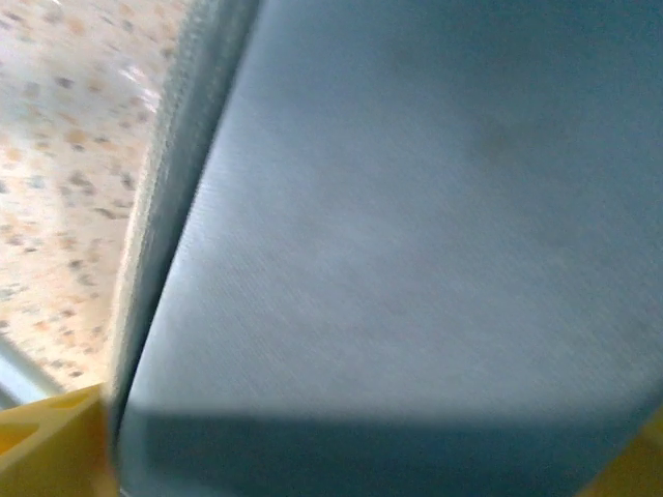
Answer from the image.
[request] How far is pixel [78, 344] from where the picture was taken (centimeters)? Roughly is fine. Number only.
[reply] 10
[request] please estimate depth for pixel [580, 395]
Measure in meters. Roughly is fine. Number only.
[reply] 0.07
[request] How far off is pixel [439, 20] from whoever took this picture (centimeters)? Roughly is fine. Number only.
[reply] 7
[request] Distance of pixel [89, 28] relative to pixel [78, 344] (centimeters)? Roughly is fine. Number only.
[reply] 7
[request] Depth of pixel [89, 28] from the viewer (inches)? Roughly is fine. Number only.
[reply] 3
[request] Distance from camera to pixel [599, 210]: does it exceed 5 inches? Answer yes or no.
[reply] No.
